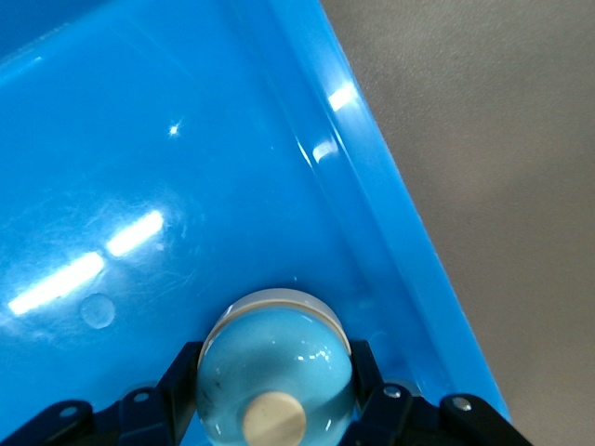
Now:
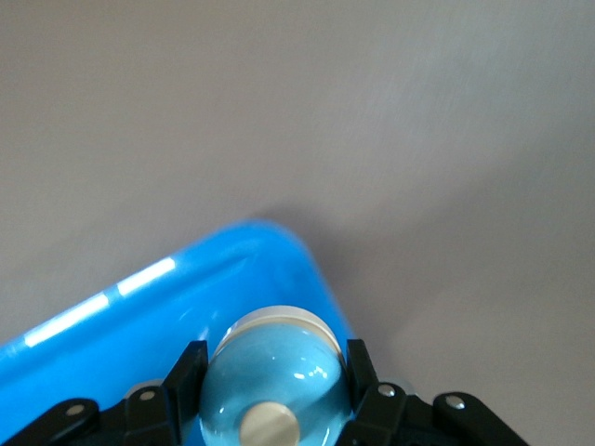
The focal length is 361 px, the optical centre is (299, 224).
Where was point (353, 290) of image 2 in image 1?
[344, 22]
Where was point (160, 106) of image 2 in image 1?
out of view
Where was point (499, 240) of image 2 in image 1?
out of view
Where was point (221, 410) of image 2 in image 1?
moved
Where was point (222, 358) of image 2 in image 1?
moved
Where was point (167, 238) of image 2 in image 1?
out of view
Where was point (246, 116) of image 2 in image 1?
out of view
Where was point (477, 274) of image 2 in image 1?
out of view
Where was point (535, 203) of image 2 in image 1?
out of view
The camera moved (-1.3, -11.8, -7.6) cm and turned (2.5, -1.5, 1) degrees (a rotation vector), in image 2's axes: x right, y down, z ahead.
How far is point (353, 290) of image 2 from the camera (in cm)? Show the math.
Match in image 1: (344, 22)
Lens distortion: small
With the camera's turn undone = (344, 22) rotated by (-2.5, 1.5, -1) degrees = (349, 41)
Disparity in y = 41 - 290 = -249 px
Pixels from centre = 41 - 224 = -183 px
Depth = (focal length × move down - pixels from centre × move ahead) / disparity = (361 × (-11.8) - (-183) × (-7.6)) / (-249) = (-4259.8 - 1390.8) / (-249) = -5650.6 / (-249) = 22.7 cm
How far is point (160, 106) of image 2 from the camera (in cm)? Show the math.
Match in image 1: out of view, so can't triangulate
Estimated depth ≈ 22.1 cm
